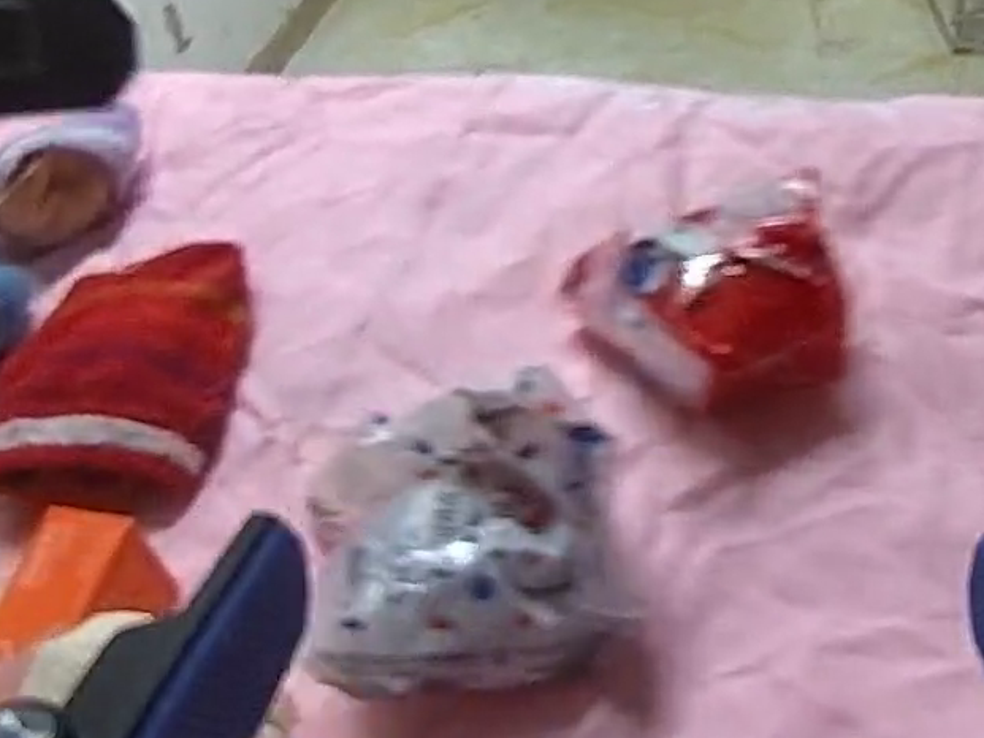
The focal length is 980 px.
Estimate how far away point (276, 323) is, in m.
0.24
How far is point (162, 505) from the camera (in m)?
0.20
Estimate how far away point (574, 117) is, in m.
0.30
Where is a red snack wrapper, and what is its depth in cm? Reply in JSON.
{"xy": [720, 308], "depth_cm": 19.4}
